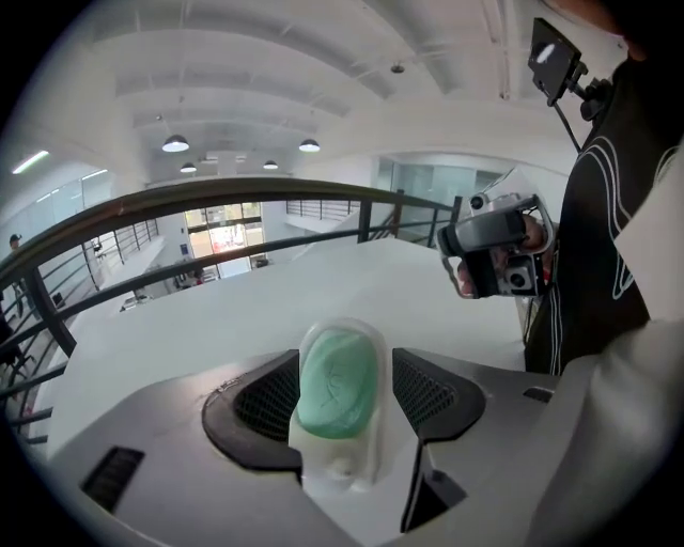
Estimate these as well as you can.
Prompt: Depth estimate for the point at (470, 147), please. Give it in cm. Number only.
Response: 209.1

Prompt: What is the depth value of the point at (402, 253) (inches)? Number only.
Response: 24.5

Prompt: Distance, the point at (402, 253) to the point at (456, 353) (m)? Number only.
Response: 0.473

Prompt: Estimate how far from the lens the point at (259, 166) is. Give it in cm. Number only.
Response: 497.9

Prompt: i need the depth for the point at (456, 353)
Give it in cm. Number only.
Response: 19.8

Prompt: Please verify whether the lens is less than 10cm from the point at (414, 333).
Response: No.

